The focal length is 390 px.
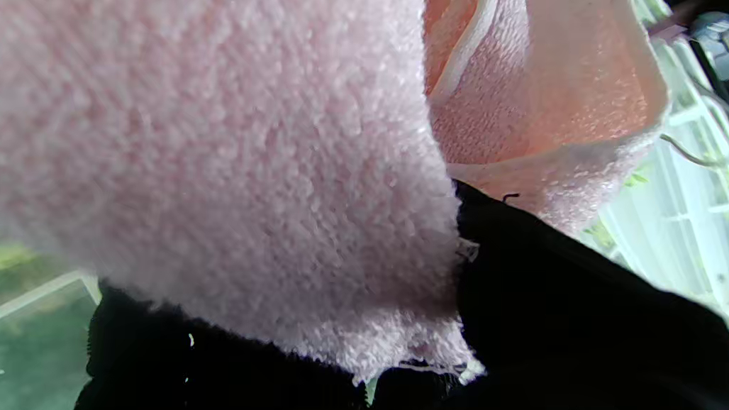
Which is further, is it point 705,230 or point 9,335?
point 705,230

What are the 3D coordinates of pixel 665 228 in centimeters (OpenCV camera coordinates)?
(60.4, 4.7, 83.7)

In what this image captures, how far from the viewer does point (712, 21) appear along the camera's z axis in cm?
20.5

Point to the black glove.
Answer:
(597, 350)

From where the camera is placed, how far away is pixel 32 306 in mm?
459

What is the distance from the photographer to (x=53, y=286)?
0.470 metres

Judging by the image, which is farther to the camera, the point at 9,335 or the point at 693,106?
the point at 693,106

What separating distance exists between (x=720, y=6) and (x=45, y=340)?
69.5cm

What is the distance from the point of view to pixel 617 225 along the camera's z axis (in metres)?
0.796

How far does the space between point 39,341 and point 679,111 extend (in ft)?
3.863

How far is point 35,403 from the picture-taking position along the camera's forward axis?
447 millimetres

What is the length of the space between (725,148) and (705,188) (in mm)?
94

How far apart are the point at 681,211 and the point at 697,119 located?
0.190 m

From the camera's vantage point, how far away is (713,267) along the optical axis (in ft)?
2.840

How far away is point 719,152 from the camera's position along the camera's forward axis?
0.855m

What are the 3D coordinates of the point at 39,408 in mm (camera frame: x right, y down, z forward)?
(-414, 261, 447)

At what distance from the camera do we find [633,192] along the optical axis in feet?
2.679
